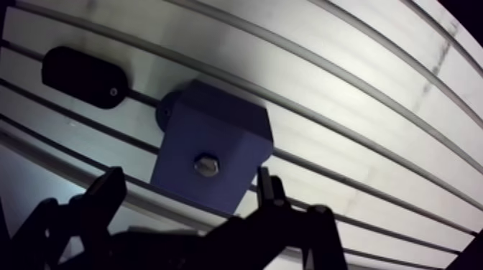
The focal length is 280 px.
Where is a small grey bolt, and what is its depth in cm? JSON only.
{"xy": [207, 166], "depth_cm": 20.2}
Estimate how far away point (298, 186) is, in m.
0.297
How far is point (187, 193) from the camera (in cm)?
21.6
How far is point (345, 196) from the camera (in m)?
0.302
